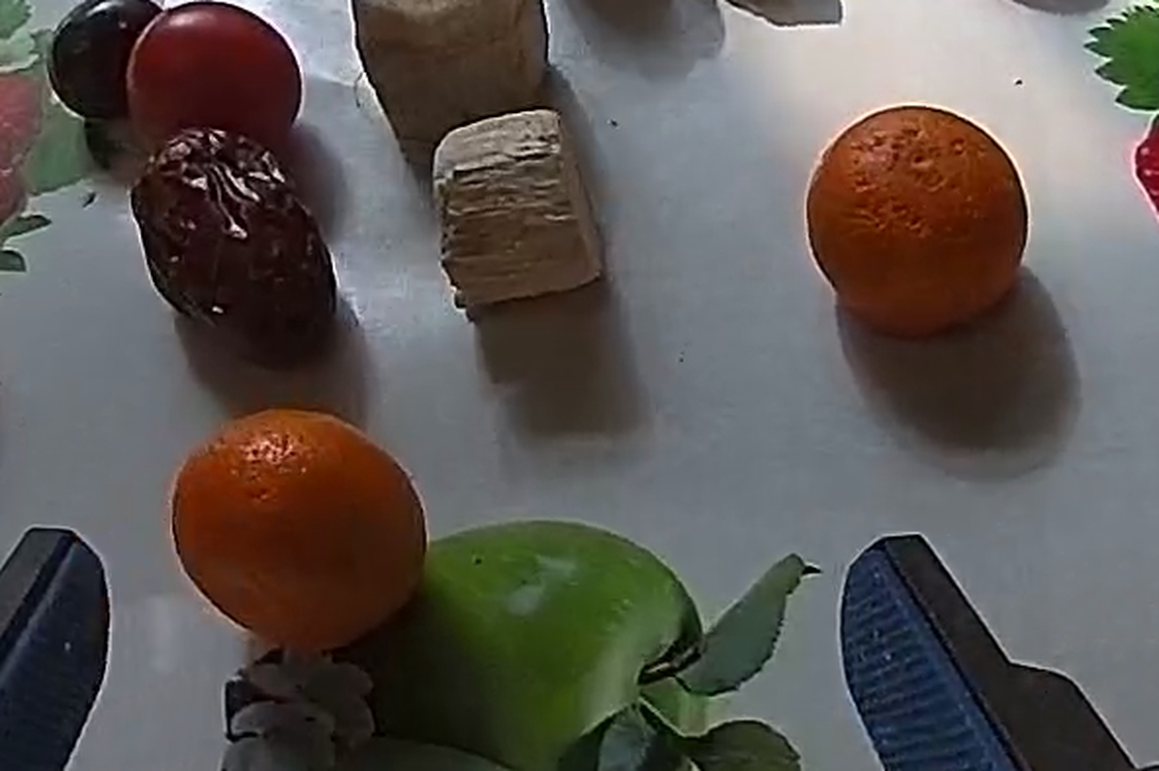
Input: Trimming the image from the top edge downward, which of the small orange at pixel (296, 525) or the dark plum at pixel (100, 53) stays visible longer? Format: JSON
Output: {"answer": "the small orange"}
Input: Which appears later when sweeping across the photo from left to right, the dark plum at pixel (100, 53) or the small orange at pixel (296, 525)? Format: JSON
Output: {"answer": "the small orange"}
Input: Would the test x < width / 2 evaluate to true for the wrinkled brown date at pixel (230, 224)? Format: JSON
Output: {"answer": "yes"}
